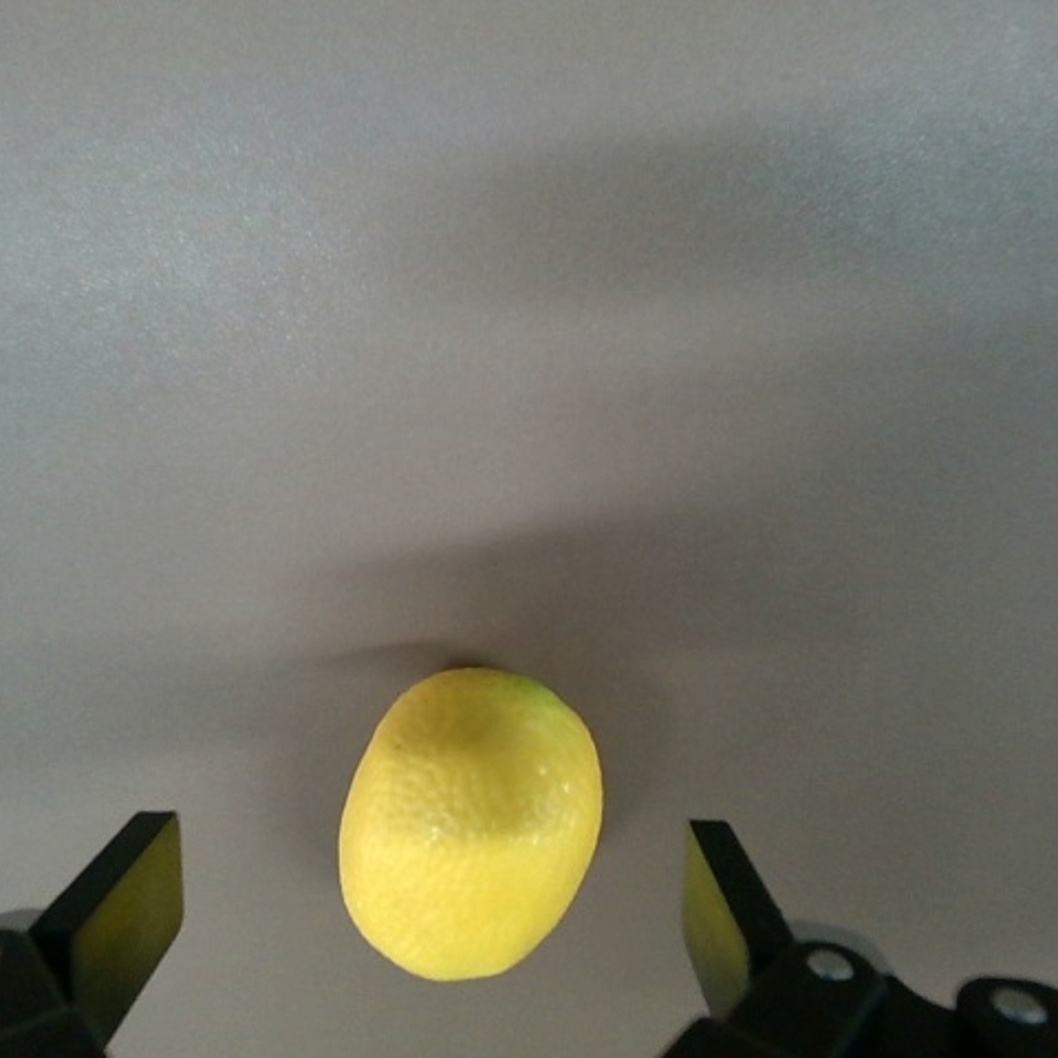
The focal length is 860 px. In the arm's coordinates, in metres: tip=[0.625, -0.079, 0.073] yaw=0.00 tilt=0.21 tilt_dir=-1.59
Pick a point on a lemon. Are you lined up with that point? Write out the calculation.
Lemon: pixel (472, 821)
Going straight down, the gripper lands at: (440, 793)
Gap right in the image ≈ 0.007 m
Gap up in the image ≈ -0.005 m
Image right, in the arm's axes = (cos(yaw), sin(yaw)) = (cos(0.00), sin(0.00)) = (1.000, 0.000)
Image up, in the arm's axes = (-sin(yaw), cos(yaw)) = (0.000, 1.000)
Move = gap right * image right + gap up * image up = 0.007 * (1.000, 0.000) + (-0.005) * (0.000, 1.000) = (0.007, -0.005) m
Goal = tip + move = (0.625, -0.079) + (0.007, -0.005) = (0.632, -0.084) m
Distance to move = sqrt(0.007^2 + (-0.005)^2) = 0.009 m
Lined up (within 0.02 m)? 0.009 < 0.02, so yes
